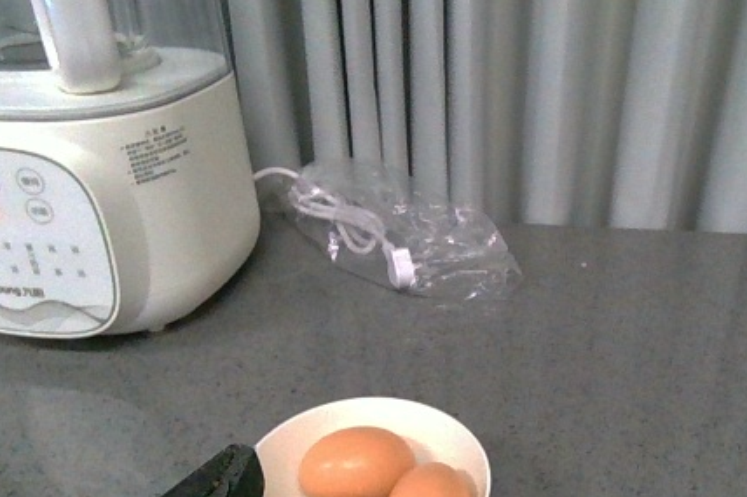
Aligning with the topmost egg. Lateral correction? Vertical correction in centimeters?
6.8 centimeters to the left and 16.8 centimeters down to line up with the topmost egg.
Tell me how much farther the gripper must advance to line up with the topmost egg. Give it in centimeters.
Around 18.0 centimeters forward.
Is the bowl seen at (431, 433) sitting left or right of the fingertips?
Left, that's it.
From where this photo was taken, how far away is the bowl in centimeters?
Approximately 36.5 centimeters.
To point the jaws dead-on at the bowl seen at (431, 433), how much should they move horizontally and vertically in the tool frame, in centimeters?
The sideways and vertical offset from the gripper's axis to the bowl seen at (431, 433) is 3.1 centimeters to the left and 16.9 centimeters down.
